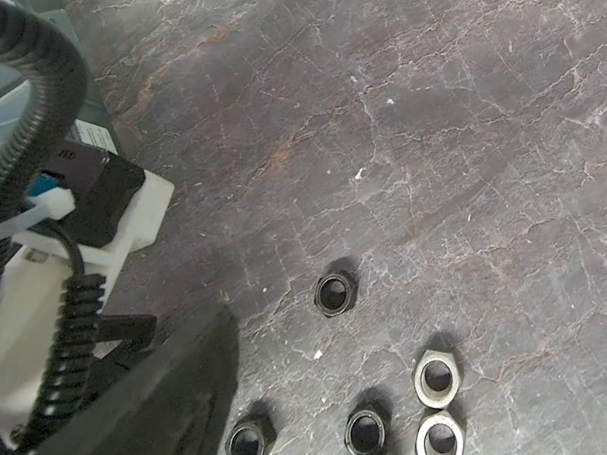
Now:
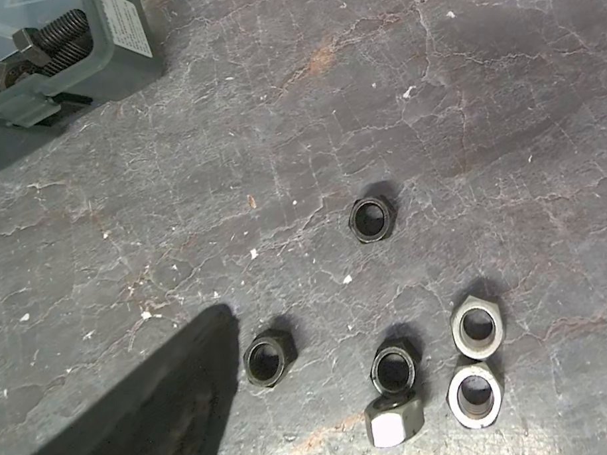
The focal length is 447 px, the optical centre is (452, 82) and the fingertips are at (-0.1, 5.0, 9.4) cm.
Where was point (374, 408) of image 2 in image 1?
out of view
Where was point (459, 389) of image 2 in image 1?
[426, 440]
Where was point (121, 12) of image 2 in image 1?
[96, 138]
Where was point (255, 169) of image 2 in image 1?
[226, 264]
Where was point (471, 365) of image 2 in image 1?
[434, 415]
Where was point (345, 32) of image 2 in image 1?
[300, 128]
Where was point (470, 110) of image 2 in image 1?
[414, 182]
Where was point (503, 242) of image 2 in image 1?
[453, 296]
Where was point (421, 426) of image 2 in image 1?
out of view
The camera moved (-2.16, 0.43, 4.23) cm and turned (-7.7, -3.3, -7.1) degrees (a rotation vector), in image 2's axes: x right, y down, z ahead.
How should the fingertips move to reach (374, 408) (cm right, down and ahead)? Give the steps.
Match in image 1: out of view, so can't triangulate
Estimated depth ≈ 19.7 cm
Right of the camera ≈ -3.4 cm
Down from the camera ≈ 13.5 cm
Offset = (right, down, depth) - fingertips = (-3.4, 13.5, 19.7) - (-0.1, 5.0, 9.4) = (-3.3, 8.5, 10.3) cm
If I closed now, would that point be between the fingertips? no
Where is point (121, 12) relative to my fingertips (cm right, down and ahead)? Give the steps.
Match in image 1: (96, 138)
Lens distortion: small, but non-square pixels can throw off triangulation
Estimated depth ≈ 24.3 cm
Right of the camera ≈ -18.0 cm
Down from the camera ≈ -3.5 cm
Offset = (right, down, depth) - fingertips = (-18.0, -3.5, 24.3) - (-0.1, 5.0, 9.4) = (-17.9, -8.5, 14.9) cm
If I closed now, would that point be between the fingertips? no
